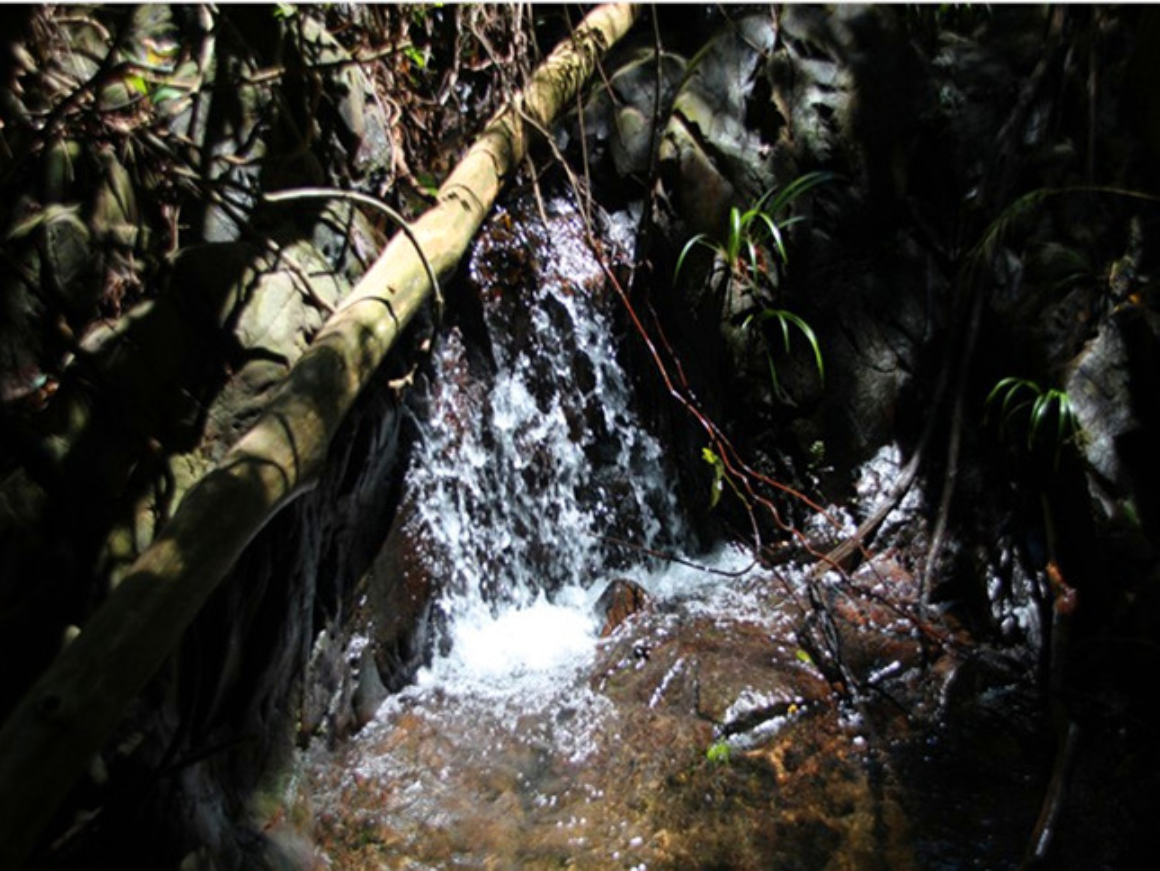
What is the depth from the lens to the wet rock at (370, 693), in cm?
322.9
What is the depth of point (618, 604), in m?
3.664
